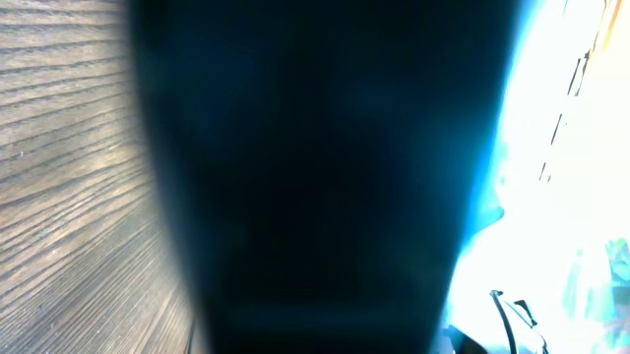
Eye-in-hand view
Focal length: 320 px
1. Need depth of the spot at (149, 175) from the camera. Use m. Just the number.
0.263
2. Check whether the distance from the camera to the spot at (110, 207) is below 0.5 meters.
Yes.
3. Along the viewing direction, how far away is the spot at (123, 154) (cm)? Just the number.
22.7
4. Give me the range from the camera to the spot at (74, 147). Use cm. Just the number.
18.1
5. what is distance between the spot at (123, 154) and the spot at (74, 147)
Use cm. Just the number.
4.6
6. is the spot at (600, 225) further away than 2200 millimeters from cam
No.
